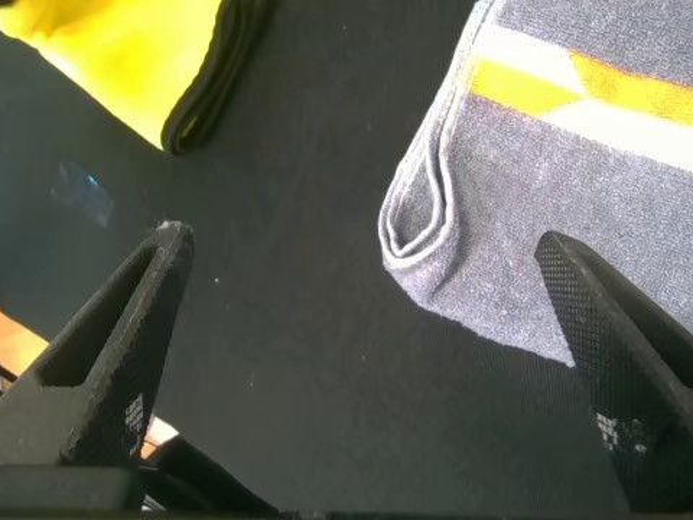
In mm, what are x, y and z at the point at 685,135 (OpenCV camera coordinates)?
(149, -55, 210)

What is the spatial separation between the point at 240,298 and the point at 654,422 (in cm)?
28.9

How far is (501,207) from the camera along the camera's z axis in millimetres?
234

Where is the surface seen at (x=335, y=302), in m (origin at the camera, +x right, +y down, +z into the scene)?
(-0.007, 0.029, 0.319)

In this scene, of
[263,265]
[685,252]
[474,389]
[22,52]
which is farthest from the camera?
[22,52]

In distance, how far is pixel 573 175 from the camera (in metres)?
0.23

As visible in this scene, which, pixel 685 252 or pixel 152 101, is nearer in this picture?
pixel 685 252

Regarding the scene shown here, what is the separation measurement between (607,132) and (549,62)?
0.138 feet

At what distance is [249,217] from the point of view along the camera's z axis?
0.33 meters

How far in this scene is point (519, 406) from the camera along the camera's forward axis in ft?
0.96

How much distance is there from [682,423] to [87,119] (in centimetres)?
40.8

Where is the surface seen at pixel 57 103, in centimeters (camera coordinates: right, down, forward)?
(-23.3, -12.6, 36.8)

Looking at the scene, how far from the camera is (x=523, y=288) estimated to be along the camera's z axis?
0.745 feet

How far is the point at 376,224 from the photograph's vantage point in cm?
30.3

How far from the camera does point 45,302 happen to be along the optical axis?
400 mm

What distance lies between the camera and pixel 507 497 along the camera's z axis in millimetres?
303

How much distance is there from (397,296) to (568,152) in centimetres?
13.1

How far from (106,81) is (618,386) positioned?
0.34m

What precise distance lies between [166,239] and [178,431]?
31.3 centimetres

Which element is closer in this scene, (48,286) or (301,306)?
(301,306)

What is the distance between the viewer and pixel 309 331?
0.33 metres

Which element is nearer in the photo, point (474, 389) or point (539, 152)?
point (539, 152)

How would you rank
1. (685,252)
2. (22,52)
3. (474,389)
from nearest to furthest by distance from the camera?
(685,252) → (474,389) → (22,52)
